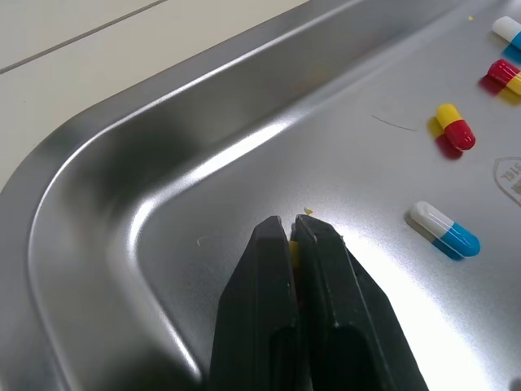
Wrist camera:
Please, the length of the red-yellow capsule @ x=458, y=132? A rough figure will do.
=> It's 2 cm long.
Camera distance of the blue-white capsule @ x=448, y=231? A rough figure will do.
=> Maybe 10 cm.
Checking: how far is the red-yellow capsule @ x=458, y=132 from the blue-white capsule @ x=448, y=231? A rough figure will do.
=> roughly 4 cm
